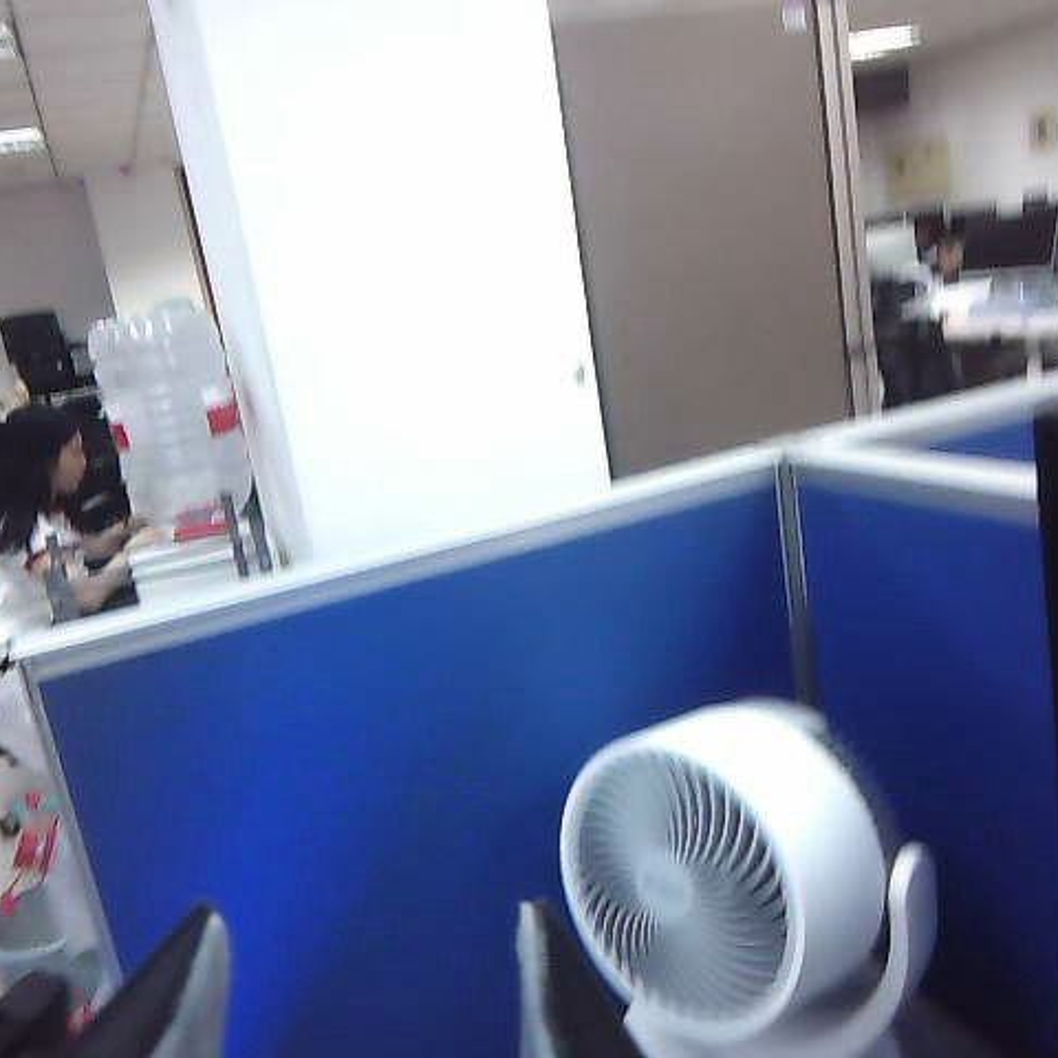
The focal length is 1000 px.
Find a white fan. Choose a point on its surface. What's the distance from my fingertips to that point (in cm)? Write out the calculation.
Where the fingertips would meet: at (372, 916), depth: about 9.6 cm
White fan: at (730, 880), depth: about 63.1 cm
Forward = object depth - fingertip depth = 63.1 - 9.6 = 53.5 cm
Right of the fingertips: about 17.4 cm
Down from the fingertips: about 18.5 cm
Straight-line distance = sqrt(forward^2 + right^2 + down^2) = sqrt(53.5^2 + 17.4^2 + 18.5^2) = 59.2 cm
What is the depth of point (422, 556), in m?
0.699
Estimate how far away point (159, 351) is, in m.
2.281
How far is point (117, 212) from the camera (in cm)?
531.7
